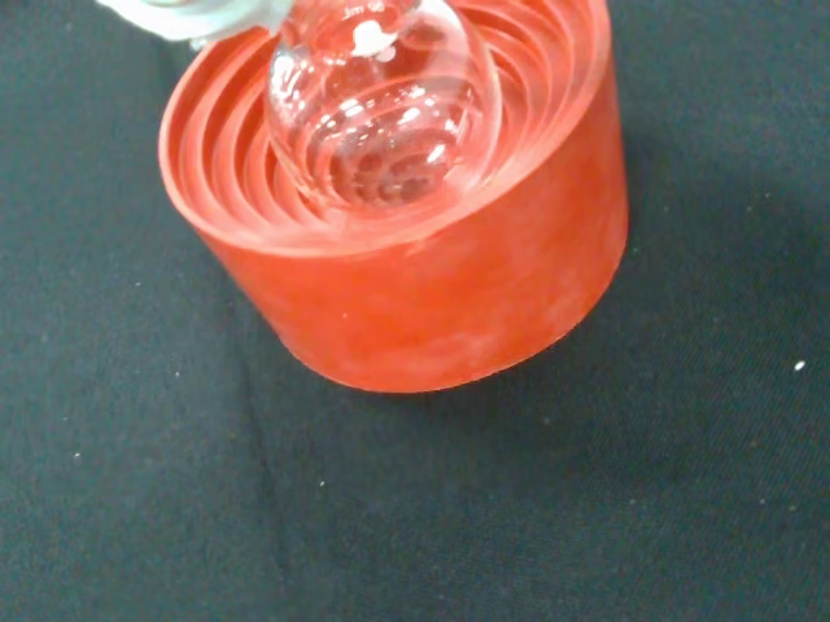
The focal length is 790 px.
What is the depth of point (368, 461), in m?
0.168
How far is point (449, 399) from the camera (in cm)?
17.0
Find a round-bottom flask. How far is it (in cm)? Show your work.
Location: (381, 110)
Endpoints: (266, 108), (501, 108)
Span in the image = 501 - 266 = 235 px
Actual span ≈ 4.8 cm
Depth = focal length × actual span / span in the image = 790 × 4.8 / 235 = 16.1 cm
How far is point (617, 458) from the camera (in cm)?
15.3
